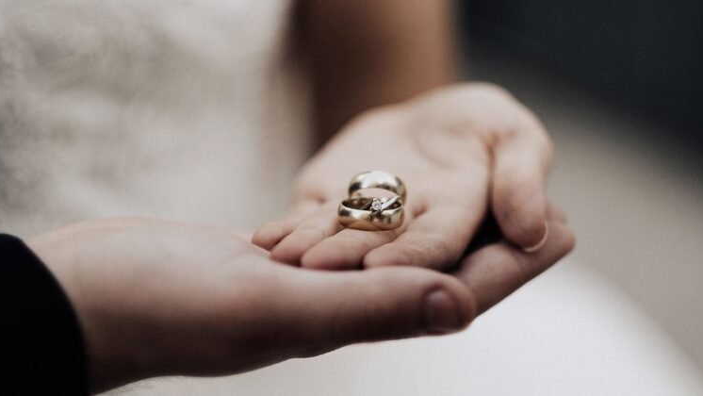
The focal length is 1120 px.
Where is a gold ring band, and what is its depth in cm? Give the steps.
Pixel: (369, 217)
Edges: (338, 212), (403, 218)
Size in the image = √((403 - 338)² + (218 - 212)²) = 65 px
Physical size ≈ 2.1 cm
Depth = focal length · physical size / size in the image = 1120 · 2.1 / 65 = 36.2 cm
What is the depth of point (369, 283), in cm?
31.0
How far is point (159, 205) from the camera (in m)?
0.476
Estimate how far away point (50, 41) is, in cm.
41.1
